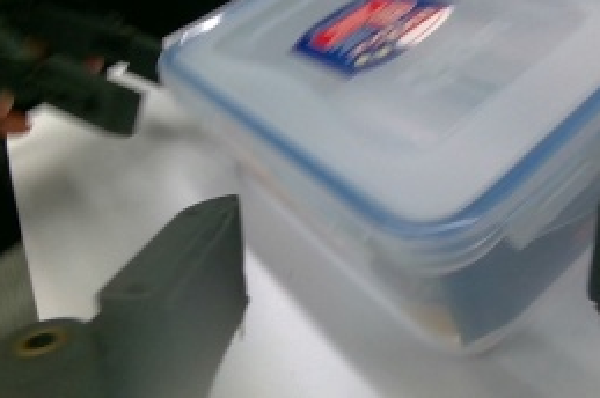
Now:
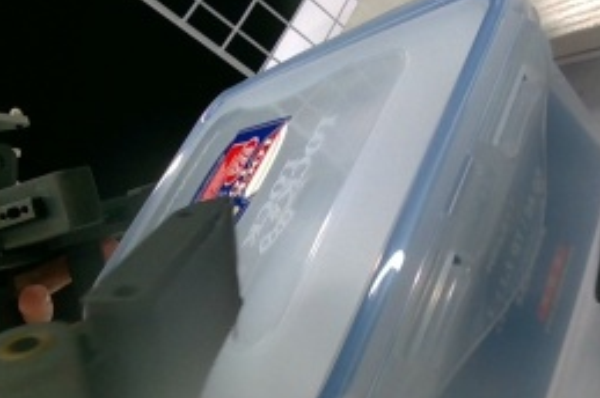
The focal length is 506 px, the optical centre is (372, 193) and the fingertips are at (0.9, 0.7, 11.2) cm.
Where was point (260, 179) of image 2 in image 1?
[420, 36]
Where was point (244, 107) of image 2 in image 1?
out of view
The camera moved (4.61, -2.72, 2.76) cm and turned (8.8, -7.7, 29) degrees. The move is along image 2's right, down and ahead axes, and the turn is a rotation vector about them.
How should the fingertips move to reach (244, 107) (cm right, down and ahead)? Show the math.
Match in image 1: out of view, so can't triangulate
Depth ≈ 20.1 cm
Right of the camera = (x - centre x) * depth / focal length = (244 - 372) * 20.1 / 506 = -5.1 cm
Down from the camera = (y - centre y) * depth / focal length = (107 - 193) * 20.1 / 506 = -3.4 cm
Offset = (right, down, depth) - fingertips = (-5.1, -3.4, 20.1) - (0.9, 0.7, 11.2) = (-6.0, -4.1, 8.9) cm
Between the fingers? no
